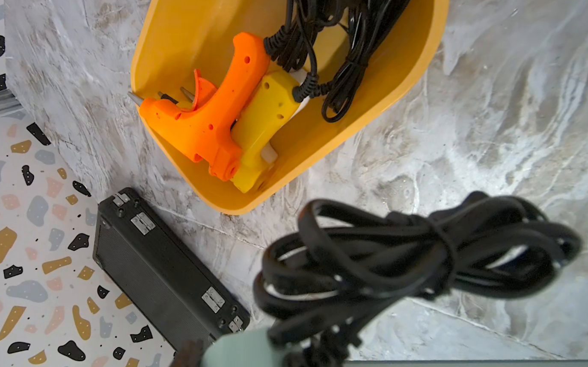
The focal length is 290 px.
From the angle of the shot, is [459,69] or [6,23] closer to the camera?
[459,69]

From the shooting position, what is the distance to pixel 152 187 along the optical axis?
43.1cm

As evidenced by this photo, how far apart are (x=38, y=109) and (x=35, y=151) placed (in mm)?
123

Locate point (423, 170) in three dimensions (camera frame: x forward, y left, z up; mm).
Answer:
(244, -100, 9)

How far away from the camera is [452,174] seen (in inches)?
9.30

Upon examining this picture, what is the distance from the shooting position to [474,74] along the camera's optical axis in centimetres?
20.4

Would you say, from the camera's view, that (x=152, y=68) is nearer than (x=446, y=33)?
No

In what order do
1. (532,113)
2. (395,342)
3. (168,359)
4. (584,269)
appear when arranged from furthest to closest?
(168,359) → (395,342) → (584,269) → (532,113)

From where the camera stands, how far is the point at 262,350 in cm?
7.1

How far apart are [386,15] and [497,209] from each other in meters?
0.153

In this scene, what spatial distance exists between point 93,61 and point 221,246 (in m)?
0.298

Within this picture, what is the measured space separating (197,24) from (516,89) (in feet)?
0.797

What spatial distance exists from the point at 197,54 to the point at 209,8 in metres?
0.046

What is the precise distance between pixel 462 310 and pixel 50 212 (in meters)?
0.715

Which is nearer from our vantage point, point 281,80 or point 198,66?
point 281,80

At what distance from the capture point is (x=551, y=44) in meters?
0.184

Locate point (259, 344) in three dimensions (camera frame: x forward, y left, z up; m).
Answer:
(0.072, 0.009, -0.039)

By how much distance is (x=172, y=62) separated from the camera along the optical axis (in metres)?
0.269

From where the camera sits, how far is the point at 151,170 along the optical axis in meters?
0.413

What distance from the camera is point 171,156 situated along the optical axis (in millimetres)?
275

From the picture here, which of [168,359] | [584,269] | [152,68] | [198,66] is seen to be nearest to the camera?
[584,269]

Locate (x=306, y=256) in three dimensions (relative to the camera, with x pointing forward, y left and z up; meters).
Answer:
(0.070, -0.003, -0.017)

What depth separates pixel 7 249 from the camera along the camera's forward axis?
1.561 feet
